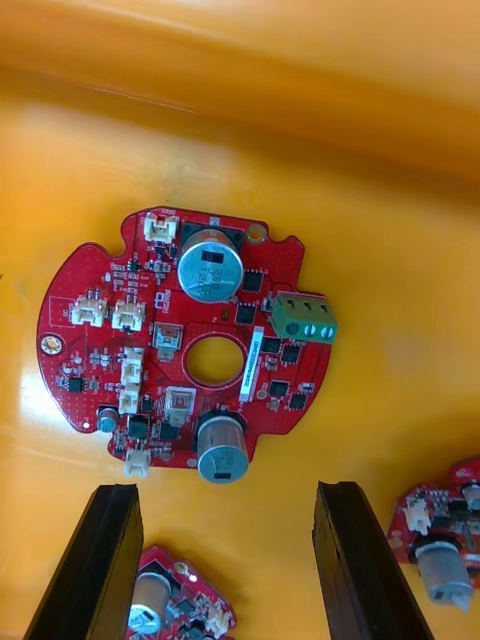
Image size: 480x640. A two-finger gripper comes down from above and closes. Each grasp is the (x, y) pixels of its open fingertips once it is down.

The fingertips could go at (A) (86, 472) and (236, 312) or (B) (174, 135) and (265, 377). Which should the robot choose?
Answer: B

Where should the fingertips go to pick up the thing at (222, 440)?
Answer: [[15, 320], [274, 232]]

